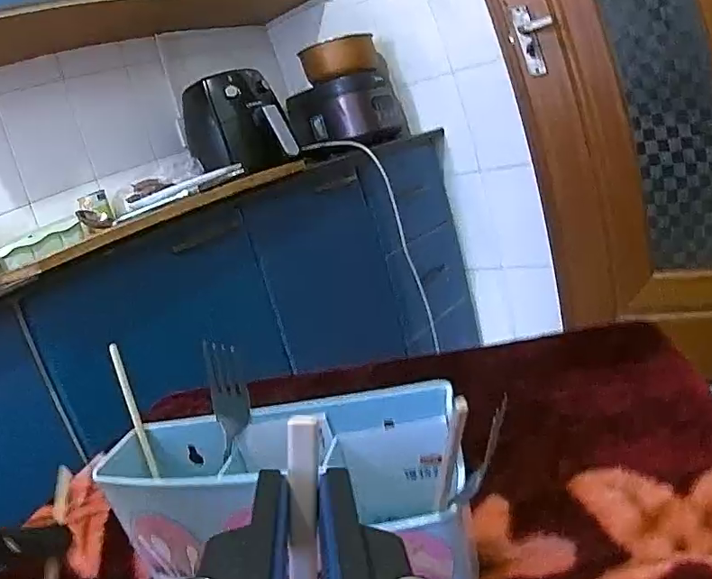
| farther of the spot at (416, 460) and the spot at (12, 24) | The spot at (12, 24). |
| the spot at (416, 460) distance from the spot at (366, 349) | 104 centimetres. |
| distance from the spot at (340, 150) to the spot at (433, 97) | 39 centimetres. |
| estimated 3D distance, the spot at (561, 242) to the spot at (12, 24) | 142 centimetres. |
| measured depth of the spot at (366, 349) | 132 centimetres. |
